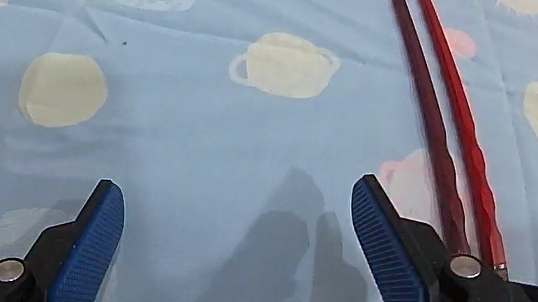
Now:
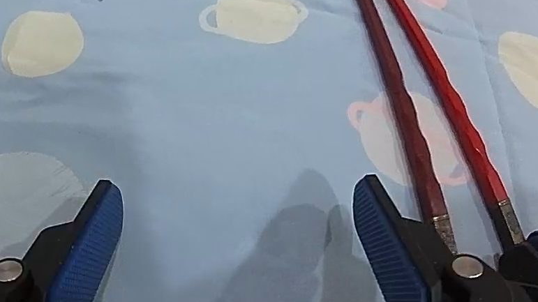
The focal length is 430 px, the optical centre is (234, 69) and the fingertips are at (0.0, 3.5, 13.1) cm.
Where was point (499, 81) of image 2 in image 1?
[523, 135]
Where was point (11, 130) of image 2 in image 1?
[30, 183]
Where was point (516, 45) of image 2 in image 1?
out of view
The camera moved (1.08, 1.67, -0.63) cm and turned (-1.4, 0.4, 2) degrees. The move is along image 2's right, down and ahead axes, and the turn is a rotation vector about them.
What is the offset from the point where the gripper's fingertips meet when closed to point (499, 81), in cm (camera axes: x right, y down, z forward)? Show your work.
Match in image 1: (523, 135)
Lens distortion: too large to triangulate
Depth by eye ~ 17.3 cm
Right of the camera ~ 12.3 cm
Down from the camera ~ 0.5 cm
Offset = (right, down, depth) - fingertips = (12.3, 0.5, 17.3) - (0.0, 3.5, 13.1) = (12.3, -3.0, 4.2) cm
If I closed now, would that point be between the fingertips? no
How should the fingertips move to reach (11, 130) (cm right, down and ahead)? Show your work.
Match in image 1: (30, 183)
Lens distortion: too large to triangulate
Depth by eye ~ 13.8 cm
Right of the camera ~ -8.0 cm
Down from the camera ~ 2.2 cm
Offset = (right, down, depth) - fingertips = (-8.0, 2.2, 13.8) - (0.0, 3.5, 13.1) = (-8.0, -1.3, 0.7) cm
If I closed now, would that point be between the fingertips? no
